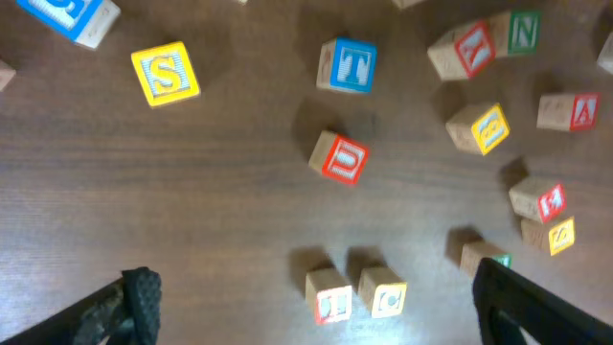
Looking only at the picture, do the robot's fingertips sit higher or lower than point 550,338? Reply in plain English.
The robot's fingertips are higher in the picture.

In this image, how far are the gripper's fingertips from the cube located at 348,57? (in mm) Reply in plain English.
I estimate 160 millimetres.

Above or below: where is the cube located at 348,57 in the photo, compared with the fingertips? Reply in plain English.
In the photo, the cube located at 348,57 is above the fingertips.

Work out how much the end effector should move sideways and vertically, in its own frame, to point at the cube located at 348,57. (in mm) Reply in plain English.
You'd move 28 millimetres to the right and 50 millimetres up.

